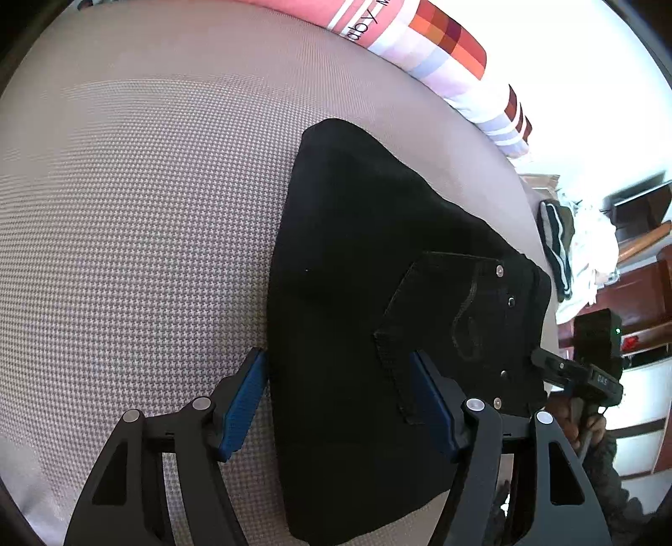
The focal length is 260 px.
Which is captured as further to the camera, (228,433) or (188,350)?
(188,350)

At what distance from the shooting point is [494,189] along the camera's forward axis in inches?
14.61

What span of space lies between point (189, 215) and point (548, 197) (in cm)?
106.4

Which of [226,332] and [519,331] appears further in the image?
[519,331]

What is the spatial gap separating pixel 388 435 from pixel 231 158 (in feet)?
0.595

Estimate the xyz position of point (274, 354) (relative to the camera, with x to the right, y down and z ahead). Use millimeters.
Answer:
(-29, 33, 115)

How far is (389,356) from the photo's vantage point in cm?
12.6

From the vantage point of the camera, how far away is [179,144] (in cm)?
11.9

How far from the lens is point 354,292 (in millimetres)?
130

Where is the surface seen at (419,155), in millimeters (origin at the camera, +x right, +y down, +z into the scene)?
(92, -142, 251)

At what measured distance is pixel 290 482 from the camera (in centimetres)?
9.7

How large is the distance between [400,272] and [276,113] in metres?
0.150

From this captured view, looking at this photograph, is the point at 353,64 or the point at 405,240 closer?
the point at 405,240

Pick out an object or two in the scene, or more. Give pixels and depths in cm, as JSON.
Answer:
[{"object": "bed", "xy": [126, 210], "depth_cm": 9.8}, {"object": "black pants", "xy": [357, 294], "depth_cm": 13.0}]

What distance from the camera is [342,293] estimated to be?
5.08 inches

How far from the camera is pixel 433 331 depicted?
13.9 cm

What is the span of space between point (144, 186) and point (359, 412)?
0.164m

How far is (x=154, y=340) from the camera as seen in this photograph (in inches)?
3.81
